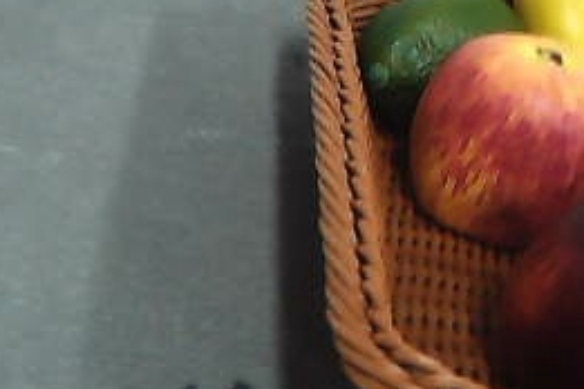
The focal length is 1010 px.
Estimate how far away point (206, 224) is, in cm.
35.4
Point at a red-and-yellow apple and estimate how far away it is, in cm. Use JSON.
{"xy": [522, 115], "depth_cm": 32.7}
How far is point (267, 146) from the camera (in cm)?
40.7
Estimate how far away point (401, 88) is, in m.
0.39
